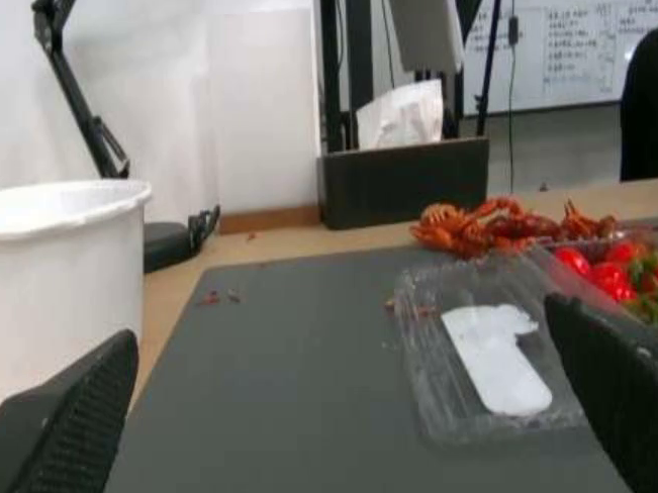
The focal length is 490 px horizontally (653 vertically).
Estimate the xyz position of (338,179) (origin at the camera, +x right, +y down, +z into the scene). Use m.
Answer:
(0.011, -0.065, 0.661)

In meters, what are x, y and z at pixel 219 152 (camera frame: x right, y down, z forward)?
(-0.159, -0.102, 0.713)

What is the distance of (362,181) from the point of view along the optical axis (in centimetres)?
66.7

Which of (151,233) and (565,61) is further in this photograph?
(565,61)

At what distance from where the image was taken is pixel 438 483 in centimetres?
20.9

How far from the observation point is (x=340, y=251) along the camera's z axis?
1.928 feet

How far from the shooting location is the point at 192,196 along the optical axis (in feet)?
2.465

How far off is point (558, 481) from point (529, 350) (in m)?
0.099

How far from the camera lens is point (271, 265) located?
547mm

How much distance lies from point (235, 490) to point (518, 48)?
8.648ft

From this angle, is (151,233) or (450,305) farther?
(151,233)

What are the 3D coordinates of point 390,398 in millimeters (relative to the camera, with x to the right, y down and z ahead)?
(34, 64, 274)

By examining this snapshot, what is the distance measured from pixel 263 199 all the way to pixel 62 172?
31.1cm

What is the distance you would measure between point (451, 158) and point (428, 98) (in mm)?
80

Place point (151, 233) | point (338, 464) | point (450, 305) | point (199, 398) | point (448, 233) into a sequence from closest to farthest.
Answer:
point (338, 464)
point (199, 398)
point (450, 305)
point (448, 233)
point (151, 233)

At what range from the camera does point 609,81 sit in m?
2.600

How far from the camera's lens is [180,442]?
0.249 meters

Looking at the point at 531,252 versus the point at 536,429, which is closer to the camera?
the point at 536,429

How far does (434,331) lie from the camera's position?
341 mm

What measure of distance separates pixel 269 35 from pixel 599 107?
245.2 centimetres

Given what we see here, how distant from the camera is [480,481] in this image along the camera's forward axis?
20.9 centimetres

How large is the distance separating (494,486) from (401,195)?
492 millimetres

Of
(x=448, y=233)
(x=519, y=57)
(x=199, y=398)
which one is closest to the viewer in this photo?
(x=199, y=398)
